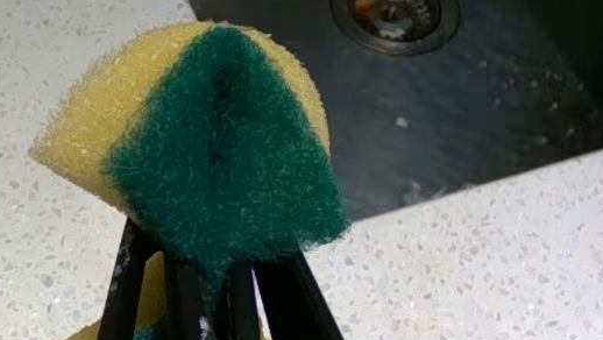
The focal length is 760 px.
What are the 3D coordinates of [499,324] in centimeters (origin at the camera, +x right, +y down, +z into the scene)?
(7.8, 6.4, 33.1)

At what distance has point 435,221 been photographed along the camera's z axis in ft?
1.148

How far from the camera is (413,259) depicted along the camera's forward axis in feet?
1.115

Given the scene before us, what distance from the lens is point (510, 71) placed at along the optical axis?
69.2 centimetres

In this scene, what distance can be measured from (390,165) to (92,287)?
0.349m

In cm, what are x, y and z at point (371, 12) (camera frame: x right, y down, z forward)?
(5.7, -13.9, 71.5)

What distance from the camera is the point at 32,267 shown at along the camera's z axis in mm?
310

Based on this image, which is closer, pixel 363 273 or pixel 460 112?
pixel 363 273

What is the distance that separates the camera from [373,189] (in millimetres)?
605

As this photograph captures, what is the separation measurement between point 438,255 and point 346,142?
298mm

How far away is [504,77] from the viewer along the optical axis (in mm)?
688

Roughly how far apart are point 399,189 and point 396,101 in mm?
88

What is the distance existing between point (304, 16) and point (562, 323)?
0.436 m

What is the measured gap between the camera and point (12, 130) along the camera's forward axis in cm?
34.4

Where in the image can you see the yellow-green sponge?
(203, 144)

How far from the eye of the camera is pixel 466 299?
0.334 meters

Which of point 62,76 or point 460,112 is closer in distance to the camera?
point 62,76
